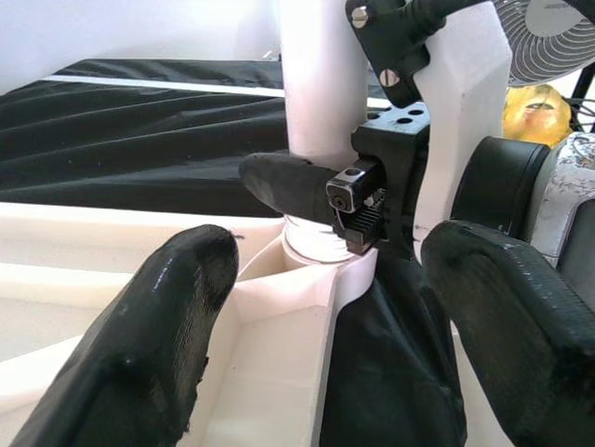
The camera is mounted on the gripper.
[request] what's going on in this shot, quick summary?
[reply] Dark gripper fingers frame a ribbed white plastic piece with a white cylinder standing in its round socket, with black sheeting, white and black mechanical parts and part of a fan behind.
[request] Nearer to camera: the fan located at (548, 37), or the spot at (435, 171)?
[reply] It's the spot at (435, 171).
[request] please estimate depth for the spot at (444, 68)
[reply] Somewhere near 4.0 in.
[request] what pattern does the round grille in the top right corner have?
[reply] concentric curved rings
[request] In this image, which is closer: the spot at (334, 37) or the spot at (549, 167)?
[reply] Looks like the spot at (549, 167).
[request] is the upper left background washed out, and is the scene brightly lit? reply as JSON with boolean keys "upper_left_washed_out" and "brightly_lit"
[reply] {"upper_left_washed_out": true, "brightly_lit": true}
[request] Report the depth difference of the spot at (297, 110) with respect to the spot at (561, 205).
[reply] The spot at (297, 110) is 2.0 in farther back.
